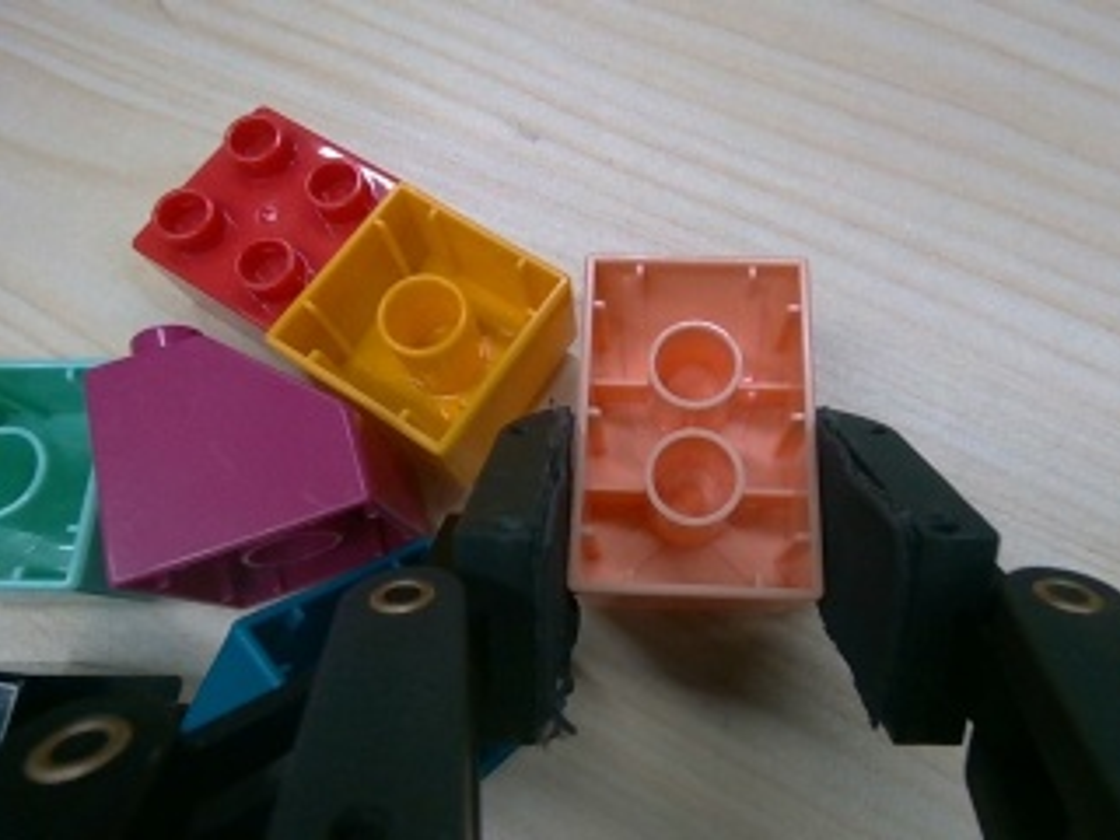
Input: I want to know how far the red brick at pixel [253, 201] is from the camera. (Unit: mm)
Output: 119
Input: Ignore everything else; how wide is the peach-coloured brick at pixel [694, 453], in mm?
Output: 28
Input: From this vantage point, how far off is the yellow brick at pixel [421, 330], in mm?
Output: 115
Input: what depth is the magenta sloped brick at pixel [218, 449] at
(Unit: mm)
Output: 93
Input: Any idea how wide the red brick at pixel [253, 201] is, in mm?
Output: 30
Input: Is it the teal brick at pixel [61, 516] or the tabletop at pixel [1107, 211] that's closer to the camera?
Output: teal brick
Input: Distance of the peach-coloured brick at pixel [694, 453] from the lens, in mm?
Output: 89
